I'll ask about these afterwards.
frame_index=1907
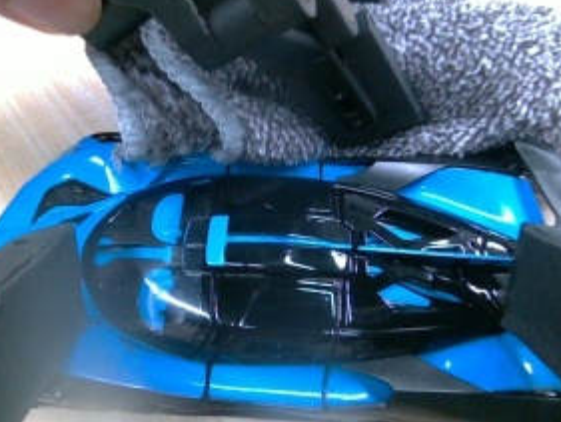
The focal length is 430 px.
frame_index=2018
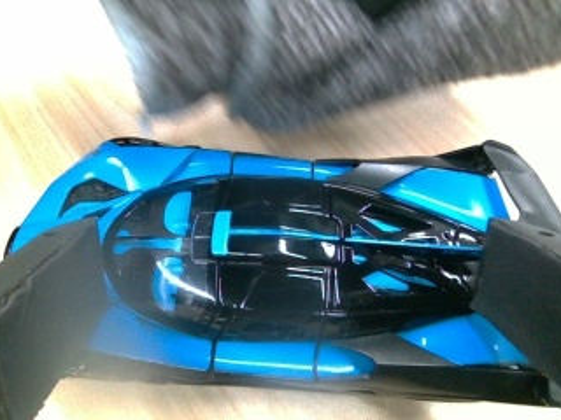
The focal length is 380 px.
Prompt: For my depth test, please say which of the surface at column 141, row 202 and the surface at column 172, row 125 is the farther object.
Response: The surface at column 172, row 125.

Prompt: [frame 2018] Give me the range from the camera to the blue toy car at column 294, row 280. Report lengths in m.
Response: 0.090 m.

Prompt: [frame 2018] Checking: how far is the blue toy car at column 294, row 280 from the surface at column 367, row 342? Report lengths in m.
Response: 0.022 m.

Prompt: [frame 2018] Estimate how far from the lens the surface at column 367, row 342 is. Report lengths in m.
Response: 0.089 m.

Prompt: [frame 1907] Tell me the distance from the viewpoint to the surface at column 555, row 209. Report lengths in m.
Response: 0.100 m.

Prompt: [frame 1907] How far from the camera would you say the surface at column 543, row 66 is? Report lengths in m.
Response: 0.107 m.

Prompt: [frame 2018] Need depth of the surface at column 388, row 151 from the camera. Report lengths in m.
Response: 0.150 m.

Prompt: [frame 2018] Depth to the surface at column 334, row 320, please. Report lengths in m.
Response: 0.089 m.

